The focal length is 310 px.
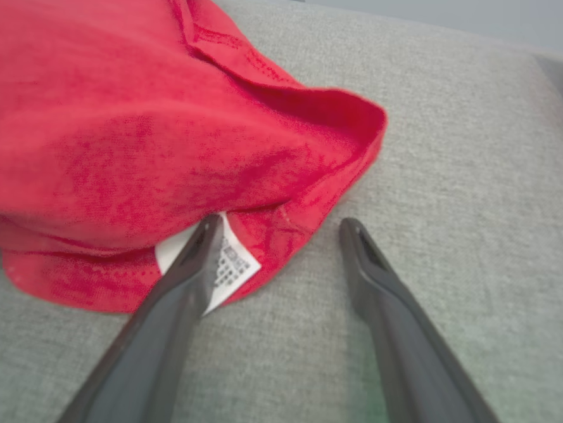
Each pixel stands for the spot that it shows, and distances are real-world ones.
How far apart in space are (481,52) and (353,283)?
8.07 inches

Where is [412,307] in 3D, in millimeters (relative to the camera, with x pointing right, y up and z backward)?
(31, -23, -73)

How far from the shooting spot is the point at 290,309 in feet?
0.284

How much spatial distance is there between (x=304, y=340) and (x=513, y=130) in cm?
14.2

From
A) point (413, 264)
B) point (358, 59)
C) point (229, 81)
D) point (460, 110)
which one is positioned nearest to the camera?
point (413, 264)

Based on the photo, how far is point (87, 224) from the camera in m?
0.084

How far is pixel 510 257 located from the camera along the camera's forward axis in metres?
0.103

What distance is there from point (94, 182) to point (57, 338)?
0.135 ft

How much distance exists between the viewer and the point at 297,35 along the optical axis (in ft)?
0.596

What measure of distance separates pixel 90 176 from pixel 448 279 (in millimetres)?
110

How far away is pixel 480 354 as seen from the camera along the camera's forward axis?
0.279 ft

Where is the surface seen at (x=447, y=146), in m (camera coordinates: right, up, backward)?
(0.071, 0.028, -0.132)

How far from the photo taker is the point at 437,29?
22.4 centimetres

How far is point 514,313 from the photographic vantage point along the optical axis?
0.303ft

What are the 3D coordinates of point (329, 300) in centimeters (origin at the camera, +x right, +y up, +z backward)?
(1.4, -2.6, -8.9)

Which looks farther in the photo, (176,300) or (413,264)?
(413,264)

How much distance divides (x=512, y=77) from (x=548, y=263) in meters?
0.135

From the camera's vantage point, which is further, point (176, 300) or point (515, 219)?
point (515, 219)

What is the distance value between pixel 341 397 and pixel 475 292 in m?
0.053

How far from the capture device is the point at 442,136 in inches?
5.33

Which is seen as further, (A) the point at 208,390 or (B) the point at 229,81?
(B) the point at 229,81

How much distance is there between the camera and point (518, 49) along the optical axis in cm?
21.9

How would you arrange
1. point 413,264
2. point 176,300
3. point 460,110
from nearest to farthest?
point 176,300, point 413,264, point 460,110
